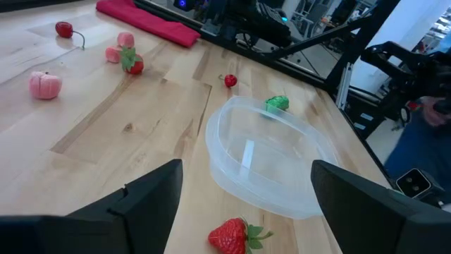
In the hand cam, gripper up or down to aim squarely at the strawberry at (232, 236)? Answer: down
How far sideways must you move the gripper to be aligned with the strawberry at (232, 236)? In cm, please. Answer: 0.5 centimetres left
From the tips of the fingers, how far forward along the approach axis is the strawberry at (232, 236)? In cm, please. Answer: 6.8 centimetres
